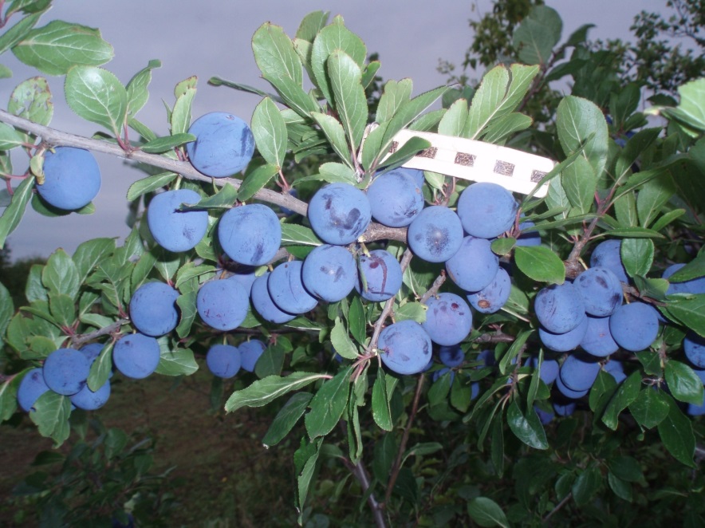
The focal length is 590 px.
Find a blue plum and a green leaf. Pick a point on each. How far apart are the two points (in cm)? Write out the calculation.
Blue plum: at (220, 144), depth ≈ 20.1 cm
Green leaf: at (269, 390), depth ≈ 24.0 cm
Difference in the image plane ≈ 9.3 cm
Depth difference = 24.0 - 20.1 = 3.9 cm
Total distance = √(difference in the image plane² + depth difference²) = √(9.3² + 3.9²) = 10.1 cm
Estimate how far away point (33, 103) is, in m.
0.209
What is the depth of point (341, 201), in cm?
19.6
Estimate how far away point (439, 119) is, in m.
0.227
